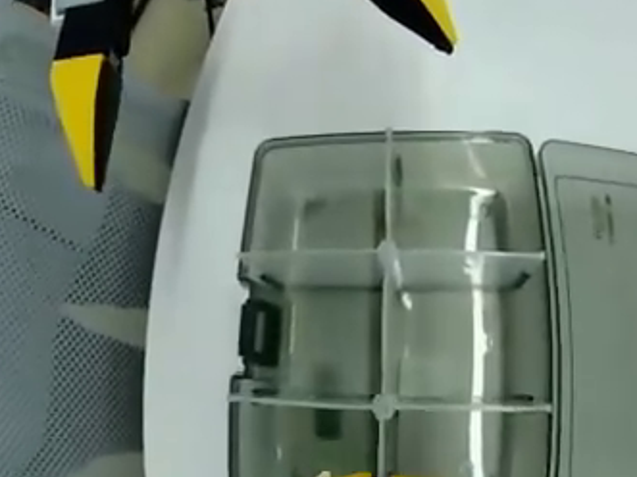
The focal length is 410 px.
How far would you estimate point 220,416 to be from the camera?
0.184 metres

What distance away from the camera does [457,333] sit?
6.64 inches

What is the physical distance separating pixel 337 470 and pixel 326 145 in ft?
0.465

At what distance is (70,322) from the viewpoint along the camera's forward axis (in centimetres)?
22.4

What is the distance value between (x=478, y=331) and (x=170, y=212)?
0.181m

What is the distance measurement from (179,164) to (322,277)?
12.6 centimetres

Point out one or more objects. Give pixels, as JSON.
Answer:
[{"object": "clear divider", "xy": [383, 308]}]

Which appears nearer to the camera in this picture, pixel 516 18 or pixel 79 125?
pixel 79 125

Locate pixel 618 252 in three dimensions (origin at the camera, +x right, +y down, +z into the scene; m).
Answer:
(0.125, 0.002, 0.138)

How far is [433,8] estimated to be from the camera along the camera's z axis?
0.142 meters

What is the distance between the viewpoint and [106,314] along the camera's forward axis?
242 mm

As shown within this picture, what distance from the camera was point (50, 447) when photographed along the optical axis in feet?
0.635

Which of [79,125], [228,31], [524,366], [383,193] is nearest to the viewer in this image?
[79,125]

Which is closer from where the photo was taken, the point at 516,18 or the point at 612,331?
the point at 612,331

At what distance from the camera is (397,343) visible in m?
0.174

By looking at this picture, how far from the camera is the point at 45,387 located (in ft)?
0.670

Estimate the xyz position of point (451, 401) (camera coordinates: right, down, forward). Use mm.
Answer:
(57, 70, 159)

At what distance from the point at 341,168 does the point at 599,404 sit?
0.492ft
